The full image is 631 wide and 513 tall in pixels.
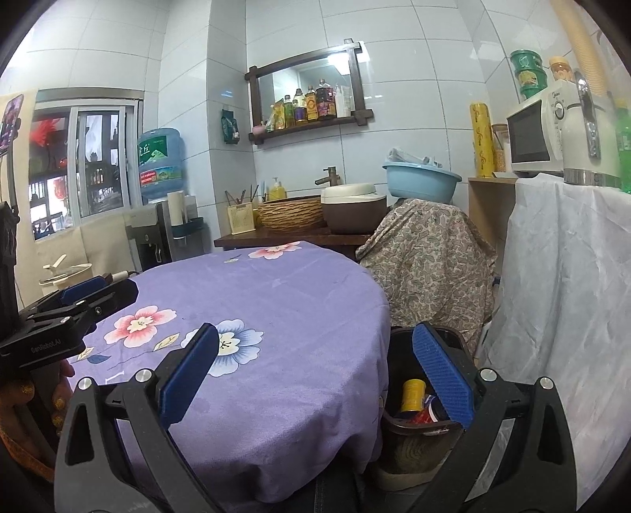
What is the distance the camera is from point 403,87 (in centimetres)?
102.7

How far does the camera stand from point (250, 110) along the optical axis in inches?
54.00

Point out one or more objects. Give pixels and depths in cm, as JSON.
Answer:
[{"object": "purple flowered cloth", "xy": [276, 300], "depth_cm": 44.1}, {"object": "patterned cloth", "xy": [430, 253], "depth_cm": 80.7}, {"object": "dark trash bin", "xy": [398, 424], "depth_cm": 30.9}, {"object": "yellow can", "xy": [412, 395], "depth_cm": 54.0}, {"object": "blue basin", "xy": [420, 180], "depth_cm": 82.4}]

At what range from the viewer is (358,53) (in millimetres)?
1032

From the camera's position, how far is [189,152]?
45.42 inches

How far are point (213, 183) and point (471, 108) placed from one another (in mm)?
1344

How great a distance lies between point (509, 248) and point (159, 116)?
6.390 ft

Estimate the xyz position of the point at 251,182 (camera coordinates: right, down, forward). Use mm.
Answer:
(-408, -457, 1448)

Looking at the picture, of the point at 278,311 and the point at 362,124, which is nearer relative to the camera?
the point at 278,311

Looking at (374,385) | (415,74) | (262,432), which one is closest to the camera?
(262,432)

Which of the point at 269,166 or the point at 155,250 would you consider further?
the point at 269,166

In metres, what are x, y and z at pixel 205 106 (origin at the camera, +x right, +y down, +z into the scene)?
(-0.595, -0.804, 1.033)

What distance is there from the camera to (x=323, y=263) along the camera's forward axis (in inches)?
22.30

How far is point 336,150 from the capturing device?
1277mm

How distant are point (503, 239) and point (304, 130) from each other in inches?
50.17

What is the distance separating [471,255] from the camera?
2.527 feet

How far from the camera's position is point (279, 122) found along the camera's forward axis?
1252mm

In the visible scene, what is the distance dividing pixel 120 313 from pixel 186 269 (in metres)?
0.26
